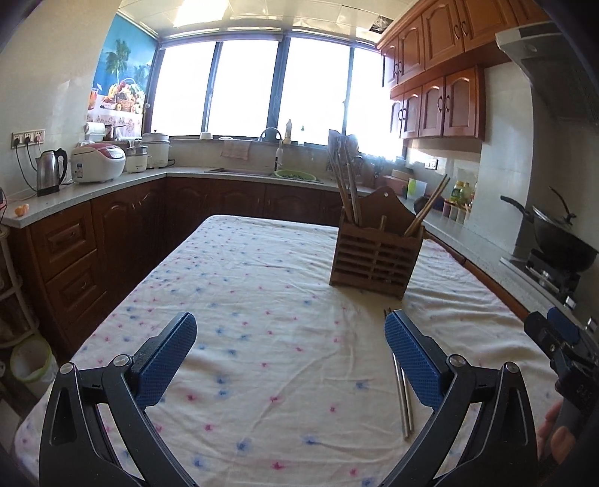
The z-distance from the camera to the wooden slatted utensil holder at (376, 252) is 36.5 centimetres.
The camera sees the rice cooker at (98, 162) at a depth of 81.4 centimetres.
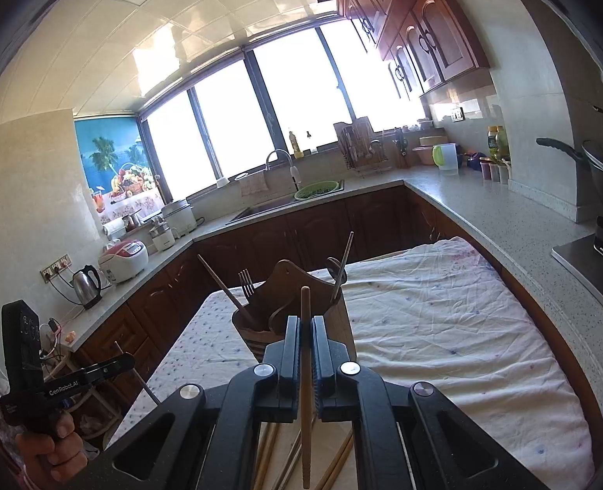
The z-distance from the camera to the point at (404, 361) is 30.5 centimetres.
The camera sees the point at (453, 317) at a depth of 34.0 centimetres.
